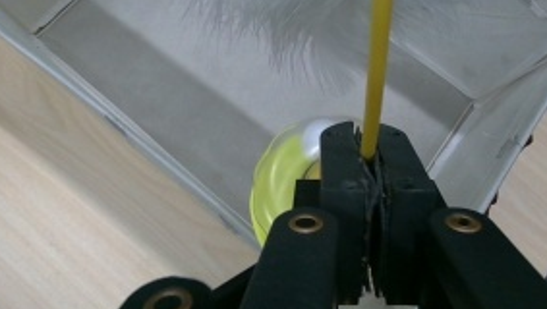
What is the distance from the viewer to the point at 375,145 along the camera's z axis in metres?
0.097

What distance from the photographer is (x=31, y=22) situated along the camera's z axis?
50.3 centimetres

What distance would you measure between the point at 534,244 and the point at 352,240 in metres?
0.438

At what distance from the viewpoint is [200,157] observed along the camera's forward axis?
462 mm

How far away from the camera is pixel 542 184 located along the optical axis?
43.6 cm

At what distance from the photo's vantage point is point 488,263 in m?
0.059

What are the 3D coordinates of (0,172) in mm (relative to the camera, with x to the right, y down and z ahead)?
(-285, 18, 480)

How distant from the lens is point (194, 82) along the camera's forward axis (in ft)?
1.580

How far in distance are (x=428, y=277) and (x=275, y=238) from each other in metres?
0.029

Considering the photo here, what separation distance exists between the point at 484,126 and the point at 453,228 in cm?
35.6

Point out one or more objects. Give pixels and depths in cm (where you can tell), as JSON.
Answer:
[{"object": "yellow wire", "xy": [383, 16]}, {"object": "box", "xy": [532, 64], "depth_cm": 34.0}]

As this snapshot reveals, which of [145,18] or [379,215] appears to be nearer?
[379,215]

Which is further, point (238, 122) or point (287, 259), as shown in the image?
point (238, 122)

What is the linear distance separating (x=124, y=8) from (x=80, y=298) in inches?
12.60

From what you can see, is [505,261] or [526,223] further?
[526,223]

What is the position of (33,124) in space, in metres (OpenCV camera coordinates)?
(-0.259, -0.034, 0.489)

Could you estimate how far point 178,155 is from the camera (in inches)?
18.27

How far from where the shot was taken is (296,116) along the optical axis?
0.465 m
